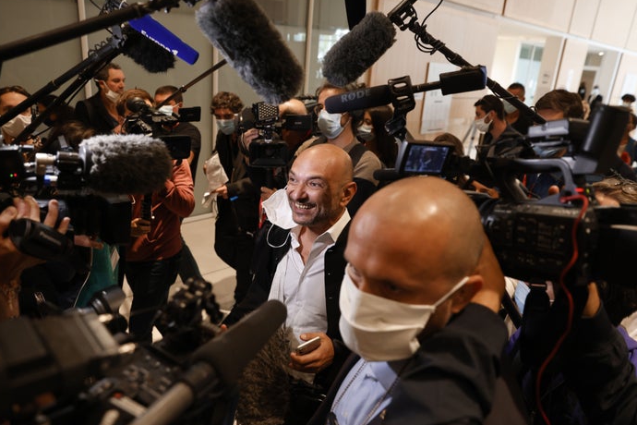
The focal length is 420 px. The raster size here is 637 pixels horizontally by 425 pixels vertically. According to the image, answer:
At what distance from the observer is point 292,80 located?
0.90 metres

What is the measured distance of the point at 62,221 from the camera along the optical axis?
0.93 m

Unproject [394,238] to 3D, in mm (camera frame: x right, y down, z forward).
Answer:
(128, 44, 704)

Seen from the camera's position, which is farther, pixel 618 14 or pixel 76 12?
pixel 618 14

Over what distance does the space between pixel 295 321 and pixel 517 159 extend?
0.92m

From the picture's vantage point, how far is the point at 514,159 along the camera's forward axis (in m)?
0.83

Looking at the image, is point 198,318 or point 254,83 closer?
point 198,318

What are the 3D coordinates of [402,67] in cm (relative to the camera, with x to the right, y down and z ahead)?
(112, -192, 552)

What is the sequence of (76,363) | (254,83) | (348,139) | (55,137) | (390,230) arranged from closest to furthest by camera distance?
(76,363)
(390,230)
(254,83)
(55,137)
(348,139)

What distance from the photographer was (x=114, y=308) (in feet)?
2.51

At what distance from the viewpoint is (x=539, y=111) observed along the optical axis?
2.81m

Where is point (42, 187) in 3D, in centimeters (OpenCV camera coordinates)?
(-61, -6, 93)

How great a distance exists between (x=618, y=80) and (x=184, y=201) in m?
13.8

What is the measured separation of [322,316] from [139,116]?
42.3 inches

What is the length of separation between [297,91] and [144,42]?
608 millimetres

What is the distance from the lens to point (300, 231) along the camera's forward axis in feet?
5.25

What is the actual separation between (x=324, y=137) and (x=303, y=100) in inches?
12.7

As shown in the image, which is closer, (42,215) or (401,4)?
(42,215)

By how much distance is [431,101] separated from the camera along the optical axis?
6.06m

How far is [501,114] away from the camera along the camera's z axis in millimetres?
3483

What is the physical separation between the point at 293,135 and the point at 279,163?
0.62 m

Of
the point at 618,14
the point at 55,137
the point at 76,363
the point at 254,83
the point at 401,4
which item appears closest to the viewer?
the point at 76,363

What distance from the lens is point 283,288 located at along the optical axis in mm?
1522
